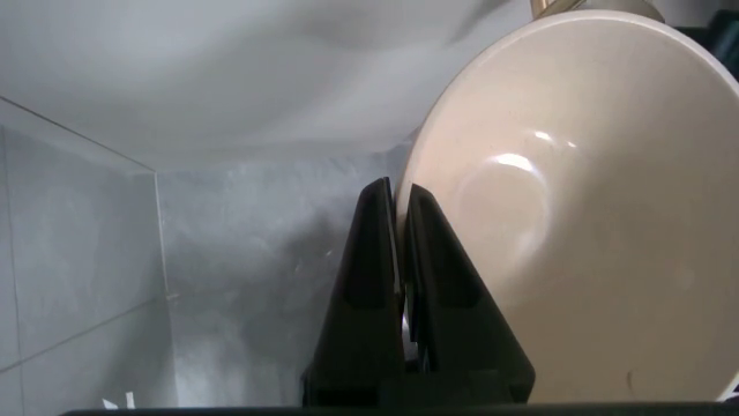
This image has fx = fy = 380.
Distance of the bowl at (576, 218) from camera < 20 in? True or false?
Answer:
true
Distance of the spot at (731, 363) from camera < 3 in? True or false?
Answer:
false
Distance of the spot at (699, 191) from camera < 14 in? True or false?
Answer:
true
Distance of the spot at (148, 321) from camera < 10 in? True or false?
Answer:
false
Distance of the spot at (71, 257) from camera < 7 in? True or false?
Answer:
false
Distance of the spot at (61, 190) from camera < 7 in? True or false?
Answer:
false
